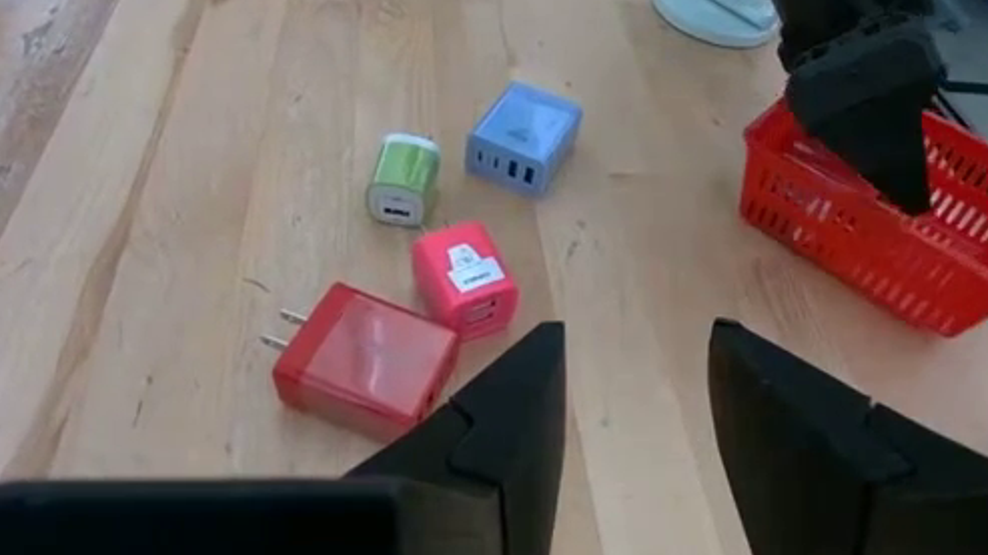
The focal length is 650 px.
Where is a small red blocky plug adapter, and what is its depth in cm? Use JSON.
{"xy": [361, 371], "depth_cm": 23.0}
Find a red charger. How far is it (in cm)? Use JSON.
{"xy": [469, 289], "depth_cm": 25.7}
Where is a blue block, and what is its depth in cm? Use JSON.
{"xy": [522, 135], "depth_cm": 33.3}
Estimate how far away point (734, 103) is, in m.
0.435
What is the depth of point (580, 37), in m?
0.450
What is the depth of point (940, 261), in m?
0.301
